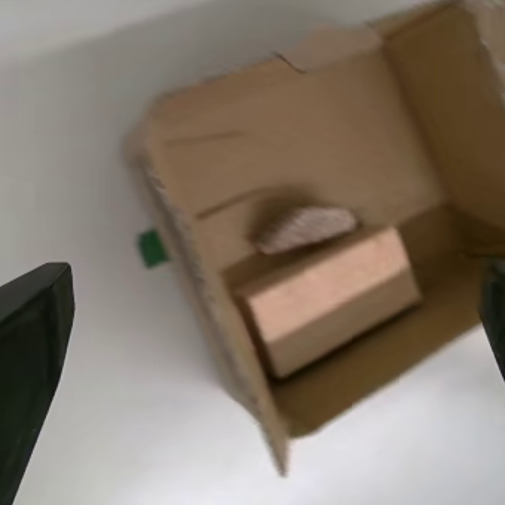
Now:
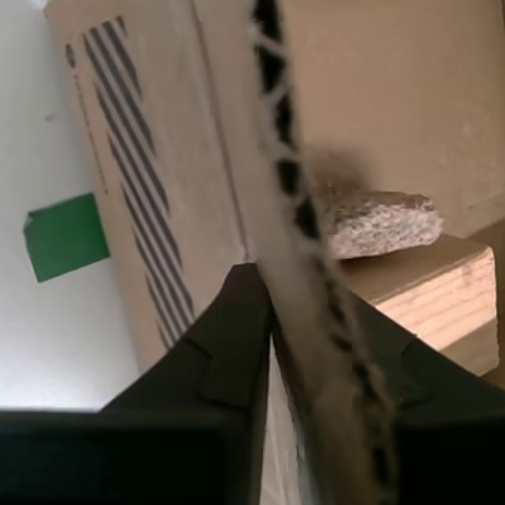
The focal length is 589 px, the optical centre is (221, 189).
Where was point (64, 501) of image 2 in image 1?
on the gripper
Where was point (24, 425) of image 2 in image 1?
on the gripper
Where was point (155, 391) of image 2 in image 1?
on the gripper
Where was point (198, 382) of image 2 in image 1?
on the gripper
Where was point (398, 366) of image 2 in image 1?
on the gripper
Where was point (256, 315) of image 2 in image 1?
on the gripper
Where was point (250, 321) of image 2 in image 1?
on the gripper
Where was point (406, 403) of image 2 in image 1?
on the gripper
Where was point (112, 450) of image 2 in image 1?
on the gripper
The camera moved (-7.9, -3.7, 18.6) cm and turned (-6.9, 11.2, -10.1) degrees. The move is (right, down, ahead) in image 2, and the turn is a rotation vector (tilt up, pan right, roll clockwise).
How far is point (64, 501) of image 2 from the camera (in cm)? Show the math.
Same point in image 1: it moves with the camera, so can't triangulate
Depth: about 3.6 cm
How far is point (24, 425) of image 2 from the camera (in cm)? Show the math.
Same point in image 1: it moves with the camera, so can't triangulate
Depth: about 3.4 cm
